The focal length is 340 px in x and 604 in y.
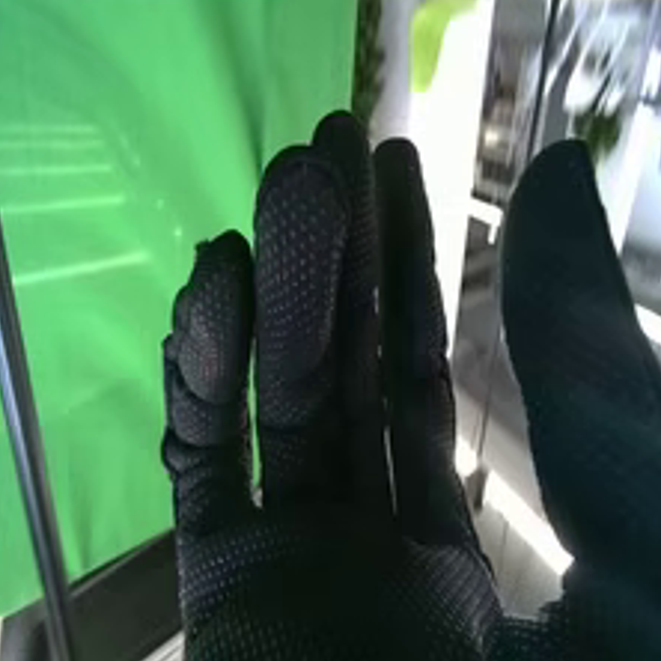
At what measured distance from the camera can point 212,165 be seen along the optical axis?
1085 mm

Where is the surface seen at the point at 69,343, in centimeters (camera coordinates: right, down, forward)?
(-72.6, 2.1, 93.6)

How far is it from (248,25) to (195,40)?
0.559 ft

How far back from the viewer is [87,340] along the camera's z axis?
0.963 m

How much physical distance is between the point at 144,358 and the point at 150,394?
0.252 feet

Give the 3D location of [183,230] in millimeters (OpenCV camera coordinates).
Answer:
(-470, -180, 1075)

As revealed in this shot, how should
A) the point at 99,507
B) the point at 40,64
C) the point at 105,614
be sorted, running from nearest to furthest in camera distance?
the point at 40,64
the point at 99,507
the point at 105,614

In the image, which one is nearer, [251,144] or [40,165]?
[40,165]

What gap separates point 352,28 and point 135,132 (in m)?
0.787

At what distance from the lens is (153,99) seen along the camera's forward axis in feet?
3.111

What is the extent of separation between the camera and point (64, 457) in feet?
3.210

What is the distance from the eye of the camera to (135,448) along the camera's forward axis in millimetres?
1119

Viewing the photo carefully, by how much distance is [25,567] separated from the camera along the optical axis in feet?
3.168

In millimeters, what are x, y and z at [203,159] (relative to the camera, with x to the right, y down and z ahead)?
(-400, -305, 1063)

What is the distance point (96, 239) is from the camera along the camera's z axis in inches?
36.64

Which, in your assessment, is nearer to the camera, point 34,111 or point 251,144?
point 34,111

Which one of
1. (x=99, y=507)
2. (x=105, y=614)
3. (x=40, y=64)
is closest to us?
(x=40, y=64)

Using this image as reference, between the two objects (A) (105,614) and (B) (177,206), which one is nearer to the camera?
(B) (177,206)

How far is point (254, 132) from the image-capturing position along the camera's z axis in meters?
1.144

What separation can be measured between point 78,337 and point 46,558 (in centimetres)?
77.4

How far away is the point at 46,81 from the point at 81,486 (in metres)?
0.648

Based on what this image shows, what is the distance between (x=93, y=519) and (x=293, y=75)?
1.053 m

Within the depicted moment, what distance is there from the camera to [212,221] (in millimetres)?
1126
